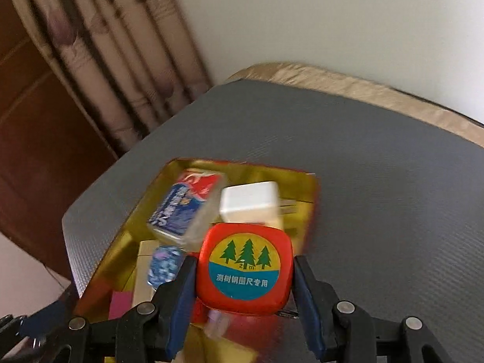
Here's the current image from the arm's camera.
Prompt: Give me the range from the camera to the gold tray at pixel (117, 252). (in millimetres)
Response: 236 millimetres.

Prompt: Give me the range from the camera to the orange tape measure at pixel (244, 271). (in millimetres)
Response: 104 millimetres.

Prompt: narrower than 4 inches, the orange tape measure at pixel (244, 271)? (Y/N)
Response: Y

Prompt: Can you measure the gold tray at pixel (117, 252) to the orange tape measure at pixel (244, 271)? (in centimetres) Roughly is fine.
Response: It comes to 19 centimetres.

